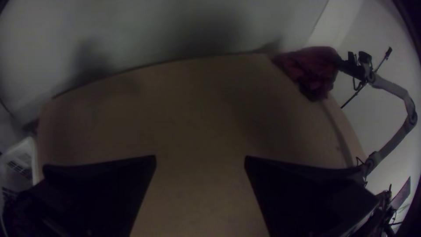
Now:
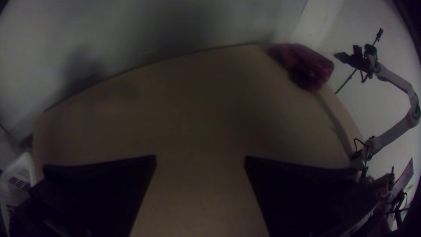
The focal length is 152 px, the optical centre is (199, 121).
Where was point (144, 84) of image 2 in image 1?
[154, 82]
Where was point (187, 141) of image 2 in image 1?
[195, 143]
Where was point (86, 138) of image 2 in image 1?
[89, 133]
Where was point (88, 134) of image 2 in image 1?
[93, 128]
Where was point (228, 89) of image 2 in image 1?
[237, 94]
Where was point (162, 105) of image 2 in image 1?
[172, 106]
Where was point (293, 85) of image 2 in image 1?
[299, 95]
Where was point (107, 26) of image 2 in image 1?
[120, 20]
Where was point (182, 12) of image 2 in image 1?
[196, 13]
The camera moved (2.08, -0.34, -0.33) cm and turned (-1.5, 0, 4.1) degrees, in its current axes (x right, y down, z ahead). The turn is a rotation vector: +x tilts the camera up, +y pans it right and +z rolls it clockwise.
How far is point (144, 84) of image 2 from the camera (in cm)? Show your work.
Same point in image 1: (154, 82)
Lens distortion: small
Corrected for the turn = (154, 82) rotated by (1.5, 0, -4.1) degrees = (151, 81)
Disparity in x = 151 - 144 = 7 px, too small to triangulate
Depth ≈ 38.8 cm
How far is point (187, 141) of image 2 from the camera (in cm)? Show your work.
Same point in image 1: (195, 143)
Lens distortion: small
Corrected for the turn = (195, 143) rotated by (1.5, 0, -4.1) degrees = (196, 139)
Disparity in x = 196 - 187 = 9 px, too small to triangulate
Depth ≈ 31.9 cm
